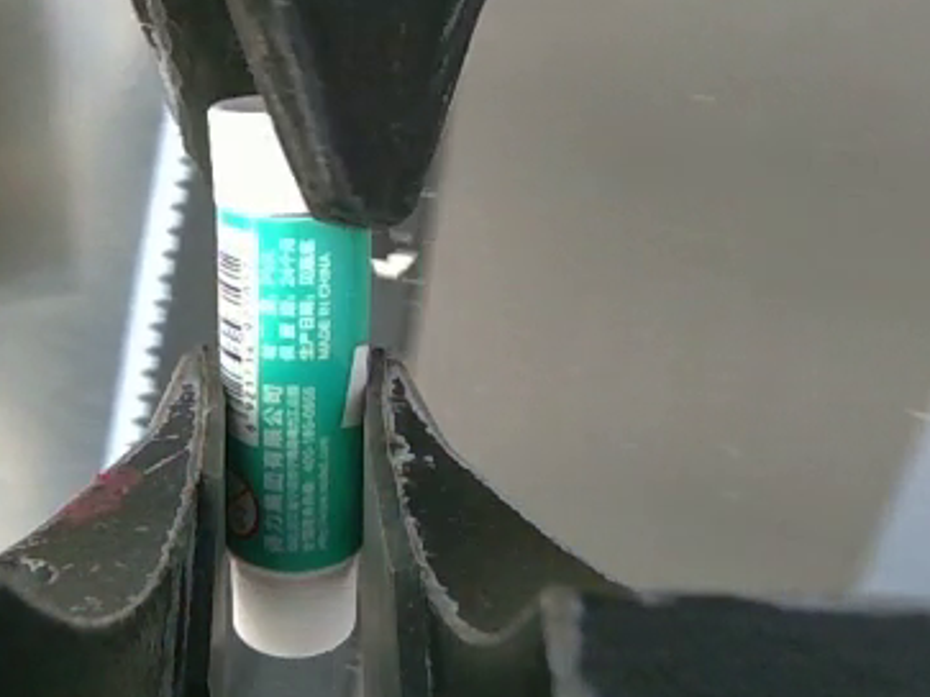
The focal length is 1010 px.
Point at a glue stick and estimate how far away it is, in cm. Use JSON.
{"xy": [293, 270], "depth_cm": 11.9}
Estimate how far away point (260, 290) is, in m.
0.120
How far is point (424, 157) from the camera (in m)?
0.114
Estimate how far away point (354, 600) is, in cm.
13.5
